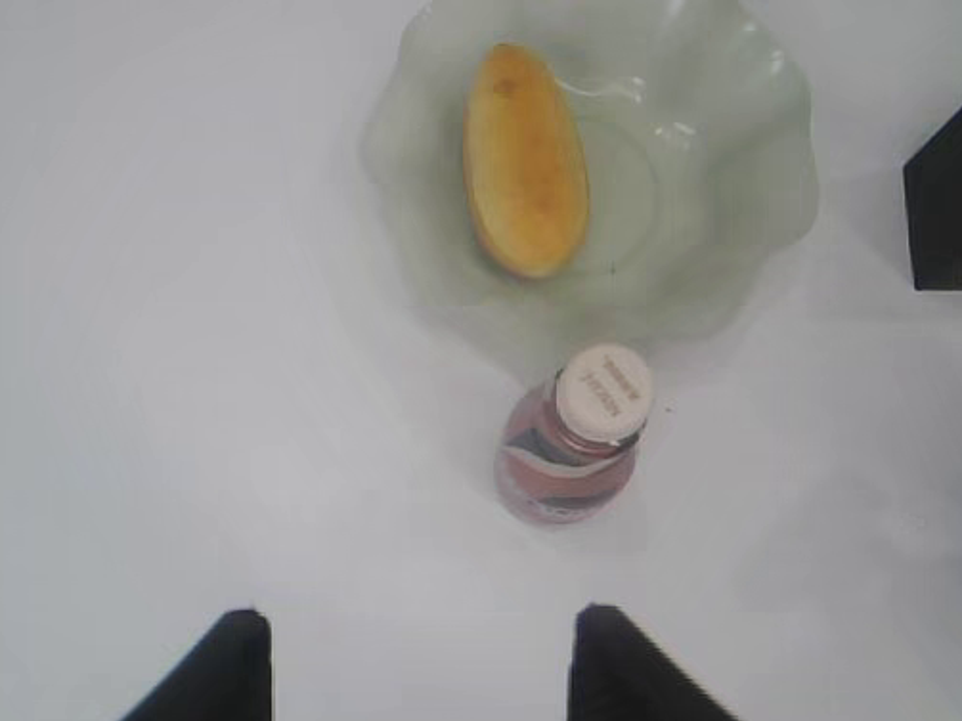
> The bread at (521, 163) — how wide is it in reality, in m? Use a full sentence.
The real width of the bread at (521, 163) is roughly 0.059 m.
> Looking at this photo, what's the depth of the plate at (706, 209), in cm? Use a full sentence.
The plate at (706, 209) has a depth from the camera of 49.5 cm.
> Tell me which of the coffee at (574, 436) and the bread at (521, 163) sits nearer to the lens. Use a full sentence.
Of the bread at (521, 163) and the coffee at (574, 436), the one nearer the lens is the coffee.
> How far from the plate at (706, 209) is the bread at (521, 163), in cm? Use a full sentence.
The real-world distance between the bread at (521, 163) and the plate at (706, 209) is approximately 11.5 cm.
